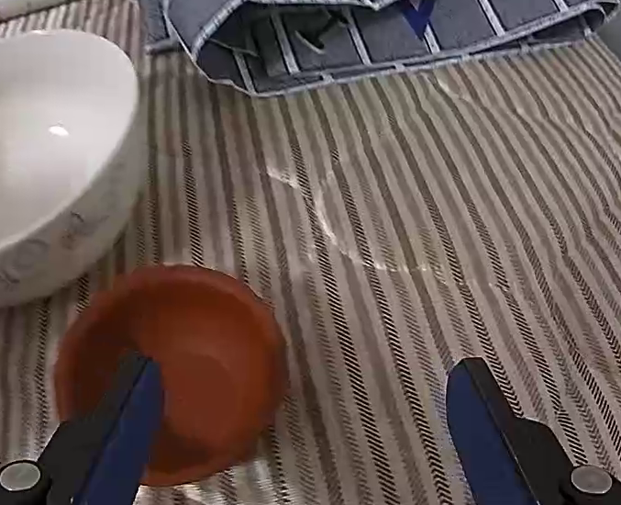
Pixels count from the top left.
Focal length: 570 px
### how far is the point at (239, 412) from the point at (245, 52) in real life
About 18.0 cm.

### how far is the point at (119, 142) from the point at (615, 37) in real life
About 45.6 cm.

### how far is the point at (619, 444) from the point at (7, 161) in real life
About 26.9 cm.

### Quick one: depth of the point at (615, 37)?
About 43.2 cm.

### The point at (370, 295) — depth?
About 20.5 cm.

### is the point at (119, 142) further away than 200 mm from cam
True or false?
False.

